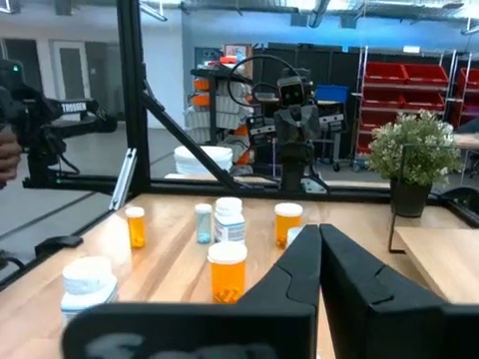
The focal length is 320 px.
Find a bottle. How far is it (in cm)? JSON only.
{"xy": [228, 217], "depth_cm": 48.1}
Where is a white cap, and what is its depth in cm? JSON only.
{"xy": [228, 252], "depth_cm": 37.7}
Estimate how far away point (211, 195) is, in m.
0.765
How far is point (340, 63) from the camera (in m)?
4.250
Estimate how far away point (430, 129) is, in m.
0.614
